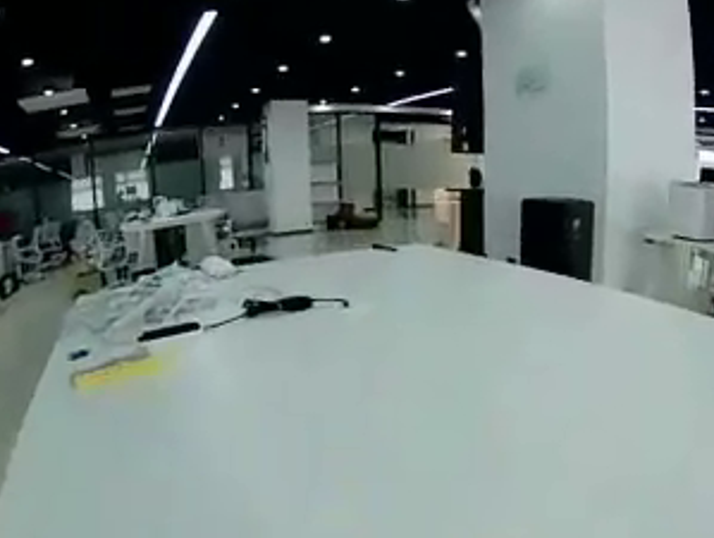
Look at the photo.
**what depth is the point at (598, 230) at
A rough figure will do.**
2.6 m.

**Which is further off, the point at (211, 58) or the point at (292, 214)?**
The point at (292, 214).

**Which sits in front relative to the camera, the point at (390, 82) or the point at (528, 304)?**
The point at (528, 304).

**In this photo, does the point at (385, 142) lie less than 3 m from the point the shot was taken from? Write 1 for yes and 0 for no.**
0

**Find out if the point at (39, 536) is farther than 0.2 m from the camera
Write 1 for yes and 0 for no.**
1

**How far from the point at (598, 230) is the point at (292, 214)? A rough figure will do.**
4.1 m.

